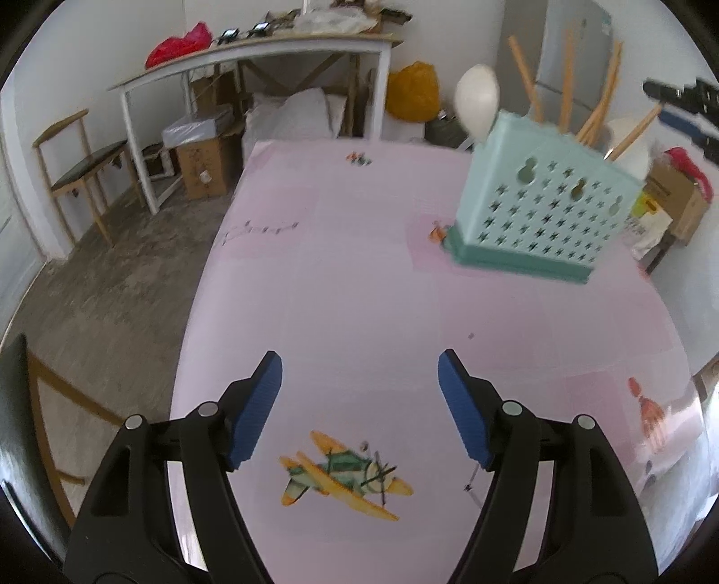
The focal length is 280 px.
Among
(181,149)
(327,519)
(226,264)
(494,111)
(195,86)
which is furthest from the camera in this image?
(195,86)

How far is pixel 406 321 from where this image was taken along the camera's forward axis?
7.87 inches

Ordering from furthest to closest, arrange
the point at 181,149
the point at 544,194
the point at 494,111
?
1. the point at 181,149
2. the point at 544,194
3. the point at 494,111

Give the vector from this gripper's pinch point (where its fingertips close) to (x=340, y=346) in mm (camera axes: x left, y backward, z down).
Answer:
(13, -51, 6)

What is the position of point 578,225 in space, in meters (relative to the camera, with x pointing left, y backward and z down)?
(-0.207, -0.198, -0.058)

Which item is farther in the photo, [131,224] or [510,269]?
[131,224]

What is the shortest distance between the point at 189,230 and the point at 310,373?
113.7 cm

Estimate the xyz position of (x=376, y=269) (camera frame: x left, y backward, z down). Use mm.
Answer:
(-13, -234, -14)

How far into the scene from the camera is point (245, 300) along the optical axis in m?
0.202

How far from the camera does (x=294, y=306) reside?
0.662 feet

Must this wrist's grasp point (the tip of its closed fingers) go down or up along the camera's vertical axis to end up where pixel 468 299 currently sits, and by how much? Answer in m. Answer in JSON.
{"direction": "up", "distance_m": 0.023}

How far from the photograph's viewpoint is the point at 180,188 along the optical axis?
1.259 m

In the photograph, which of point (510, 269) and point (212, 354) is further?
point (510, 269)

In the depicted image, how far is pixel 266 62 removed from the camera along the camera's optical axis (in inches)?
52.84

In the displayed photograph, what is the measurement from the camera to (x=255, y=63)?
1.314 m

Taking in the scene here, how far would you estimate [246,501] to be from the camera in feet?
0.349

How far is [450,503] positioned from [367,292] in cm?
16.2

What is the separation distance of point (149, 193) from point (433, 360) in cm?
147.7

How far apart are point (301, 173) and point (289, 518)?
379mm

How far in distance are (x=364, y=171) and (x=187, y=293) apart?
0.739m

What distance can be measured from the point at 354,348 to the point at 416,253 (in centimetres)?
11.6

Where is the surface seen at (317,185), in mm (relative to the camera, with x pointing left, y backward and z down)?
(55, -332, -127)

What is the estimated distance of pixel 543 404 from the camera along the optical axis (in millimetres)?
155

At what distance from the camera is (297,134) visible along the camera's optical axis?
1.259 metres

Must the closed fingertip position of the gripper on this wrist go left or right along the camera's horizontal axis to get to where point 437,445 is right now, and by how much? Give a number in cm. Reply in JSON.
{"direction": "right", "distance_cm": 4.5}

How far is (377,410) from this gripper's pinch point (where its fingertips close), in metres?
0.047

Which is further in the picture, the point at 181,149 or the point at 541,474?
the point at 181,149
